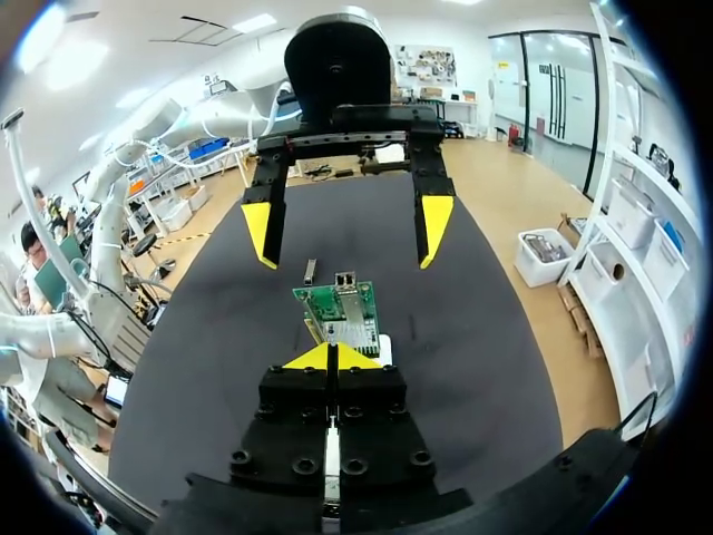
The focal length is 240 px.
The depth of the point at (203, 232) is 2.288 meters.
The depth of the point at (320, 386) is 0.072 meters.
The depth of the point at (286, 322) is 0.346 meters.
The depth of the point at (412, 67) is 2.708 meters.
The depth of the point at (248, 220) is 0.138 meters.
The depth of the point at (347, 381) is 0.074 meters.
